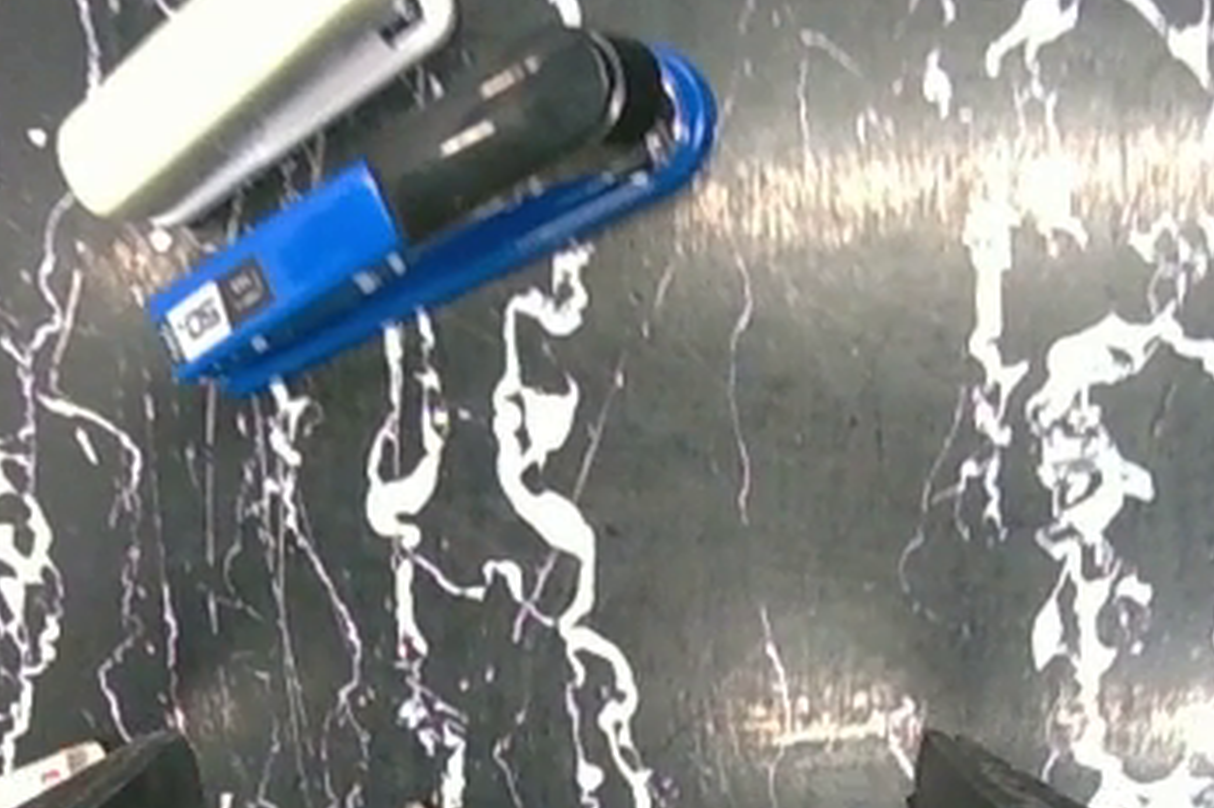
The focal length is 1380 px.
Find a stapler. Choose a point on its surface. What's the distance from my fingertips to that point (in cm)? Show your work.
Where the fingertips would meet: pixel (551, 770), depth ≈ 14.9 cm
Stapler: pixel (589, 120), depth ≈ 29.0 cm
Ahead = object depth − fingertip depth = 29.0 − 14.9 = 14.1 cm
Right of the fingertips ≈ 0.7 cm
Down from the fingertips ≈ -11.8 cm
Total distance = √(ahead² + right² + down²) = √(14.1² + 0.7² + (-11.8)²) = 18.4 cm
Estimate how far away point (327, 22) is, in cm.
31.4
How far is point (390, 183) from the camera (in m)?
0.312
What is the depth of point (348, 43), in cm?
32.6
